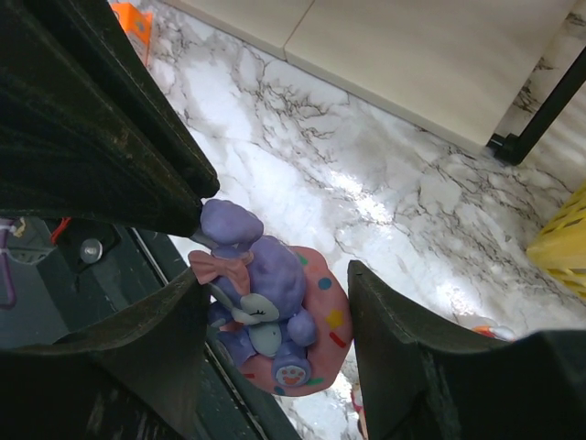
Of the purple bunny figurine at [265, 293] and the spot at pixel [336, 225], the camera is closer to the purple bunny figurine at [265, 293].
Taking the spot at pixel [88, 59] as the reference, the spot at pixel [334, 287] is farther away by 0.067 meters.
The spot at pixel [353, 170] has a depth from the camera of 0.378 meters.
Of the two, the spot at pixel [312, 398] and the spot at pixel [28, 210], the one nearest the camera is the spot at pixel [28, 210].
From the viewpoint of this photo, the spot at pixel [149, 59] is 0.456 meters away.
